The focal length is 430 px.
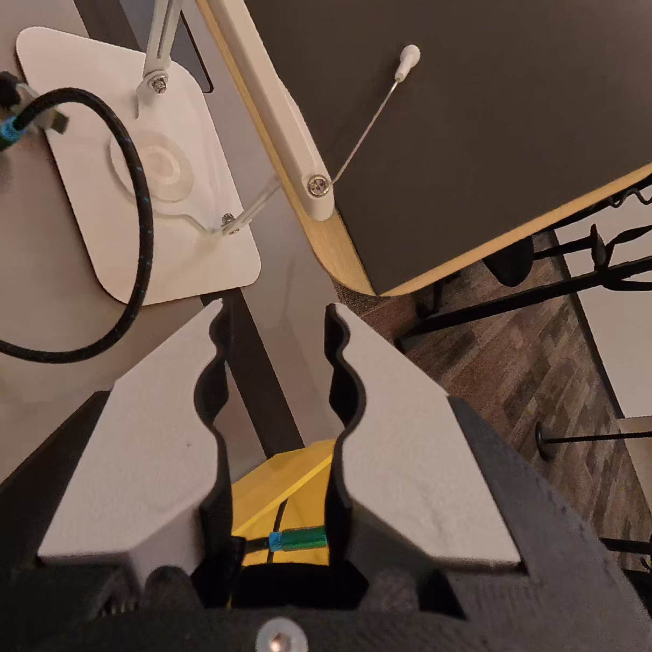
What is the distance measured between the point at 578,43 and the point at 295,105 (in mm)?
167

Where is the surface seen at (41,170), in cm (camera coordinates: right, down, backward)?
(-20.8, -11.2, -29.7)

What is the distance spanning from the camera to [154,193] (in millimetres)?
353

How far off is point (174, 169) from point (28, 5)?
0.154 m

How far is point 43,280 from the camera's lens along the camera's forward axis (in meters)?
0.279

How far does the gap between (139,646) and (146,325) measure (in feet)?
1.014

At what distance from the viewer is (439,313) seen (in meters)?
2.268

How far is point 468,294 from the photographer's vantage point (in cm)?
259.7

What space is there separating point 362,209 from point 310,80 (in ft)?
0.243

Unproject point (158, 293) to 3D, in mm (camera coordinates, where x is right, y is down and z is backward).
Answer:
(-138, -26, -338)

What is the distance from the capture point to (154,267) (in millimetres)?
342

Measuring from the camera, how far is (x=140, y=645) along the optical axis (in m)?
0.045

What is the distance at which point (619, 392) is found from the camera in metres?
4.252

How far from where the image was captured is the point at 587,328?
4.248 meters

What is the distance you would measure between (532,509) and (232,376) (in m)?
0.326

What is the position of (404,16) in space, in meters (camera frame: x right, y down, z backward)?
(0.039, -0.167, -0.251)

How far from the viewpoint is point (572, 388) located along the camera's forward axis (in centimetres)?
360.7
